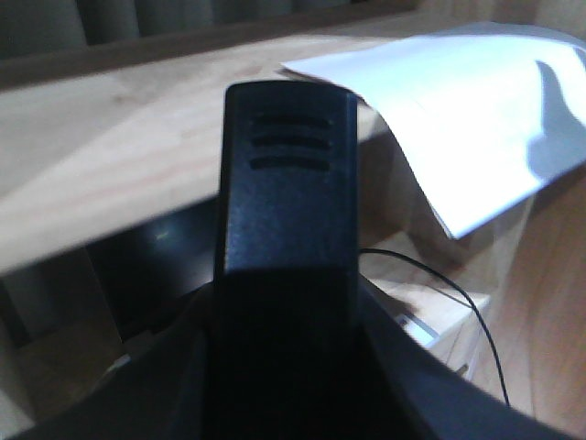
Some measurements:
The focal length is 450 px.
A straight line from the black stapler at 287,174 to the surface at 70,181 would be 17.9 cm long.
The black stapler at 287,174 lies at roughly 9.7 cm from the camera.
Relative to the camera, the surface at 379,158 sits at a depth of 73.4 cm.
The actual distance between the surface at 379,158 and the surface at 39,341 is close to 54.7 cm.
